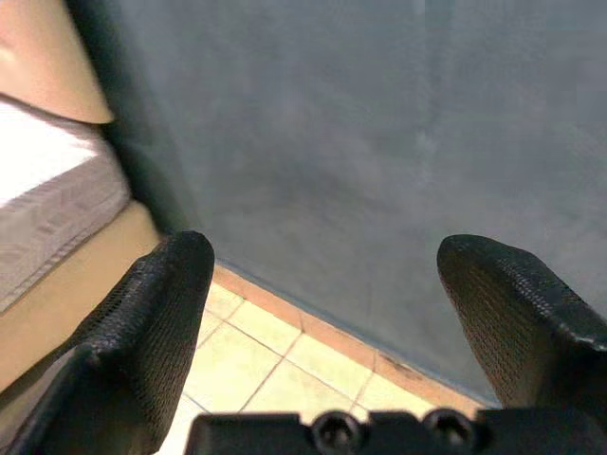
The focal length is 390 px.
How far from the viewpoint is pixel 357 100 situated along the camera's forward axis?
0.467 m

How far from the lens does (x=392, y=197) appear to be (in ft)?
1.719

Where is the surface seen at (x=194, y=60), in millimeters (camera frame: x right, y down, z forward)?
(-166, -249, 587)

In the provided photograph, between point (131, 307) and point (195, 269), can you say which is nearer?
point (131, 307)

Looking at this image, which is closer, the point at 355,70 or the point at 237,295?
the point at 355,70

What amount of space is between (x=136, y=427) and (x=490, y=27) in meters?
0.402

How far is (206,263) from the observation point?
9.6 cm

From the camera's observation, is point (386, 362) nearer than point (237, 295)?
Yes

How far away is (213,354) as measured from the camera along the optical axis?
86.9cm

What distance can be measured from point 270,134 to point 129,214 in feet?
1.490

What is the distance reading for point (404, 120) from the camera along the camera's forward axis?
1.464ft

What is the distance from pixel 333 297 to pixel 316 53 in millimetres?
479

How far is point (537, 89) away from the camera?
1.158 ft

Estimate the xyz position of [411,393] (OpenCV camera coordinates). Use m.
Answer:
(0.215, 0.341, 0.768)

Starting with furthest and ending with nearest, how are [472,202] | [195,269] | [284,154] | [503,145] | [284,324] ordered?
[284,324], [284,154], [472,202], [503,145], [195,269]

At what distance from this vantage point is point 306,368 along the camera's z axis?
32.62 inches

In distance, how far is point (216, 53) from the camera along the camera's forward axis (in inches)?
21.75

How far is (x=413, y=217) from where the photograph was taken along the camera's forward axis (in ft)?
1.715

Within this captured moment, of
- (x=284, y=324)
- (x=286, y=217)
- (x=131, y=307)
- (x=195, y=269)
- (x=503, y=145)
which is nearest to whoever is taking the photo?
(x=131, y=307)

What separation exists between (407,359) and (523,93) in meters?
0.563

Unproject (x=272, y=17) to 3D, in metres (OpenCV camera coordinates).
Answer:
(-0.038, -0.249, 0.465)

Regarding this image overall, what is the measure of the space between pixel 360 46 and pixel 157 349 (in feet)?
1.402

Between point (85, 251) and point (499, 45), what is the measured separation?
80.9cm
